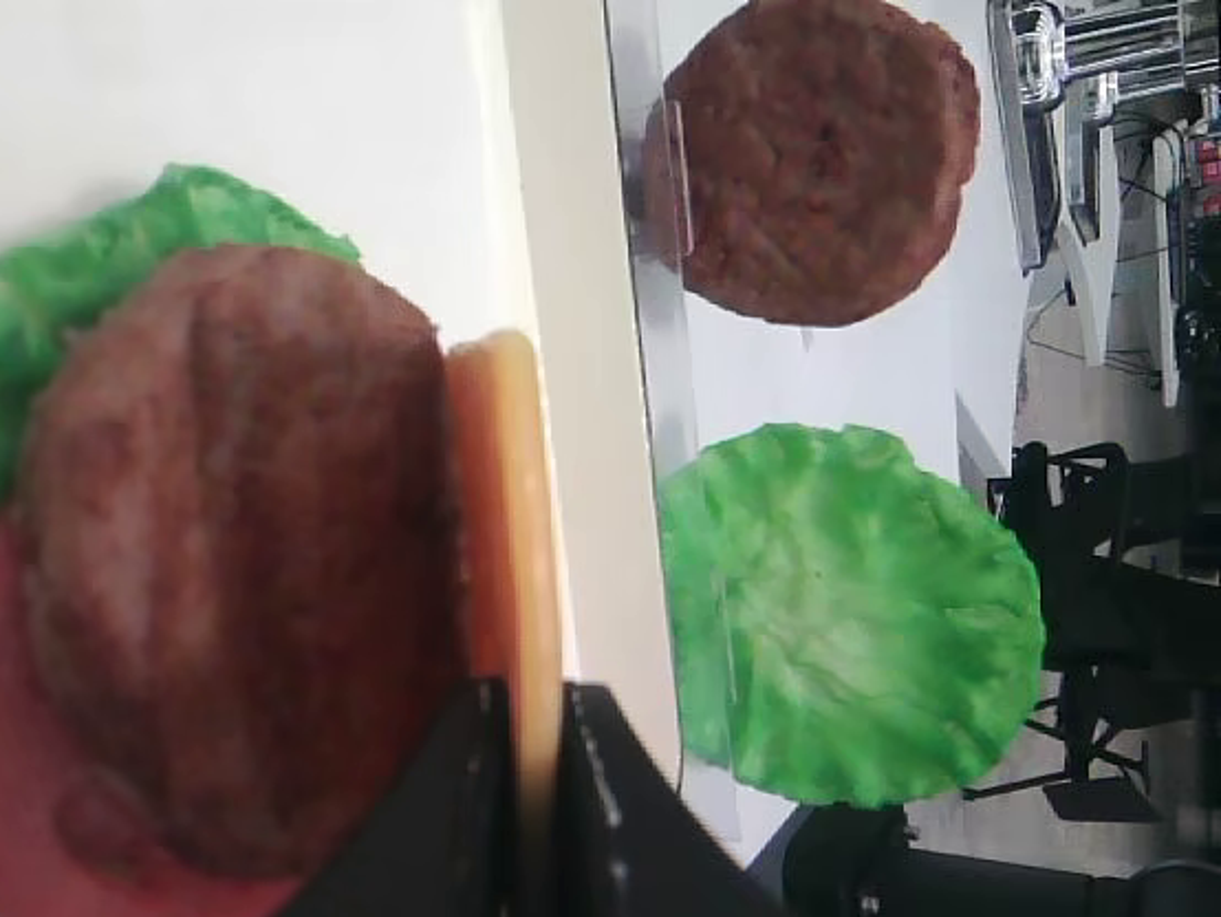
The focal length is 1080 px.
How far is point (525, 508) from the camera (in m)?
0.101
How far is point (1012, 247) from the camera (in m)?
1.062
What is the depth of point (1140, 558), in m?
3.033
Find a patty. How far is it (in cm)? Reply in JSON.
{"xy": [239, 519], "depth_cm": 13.9}
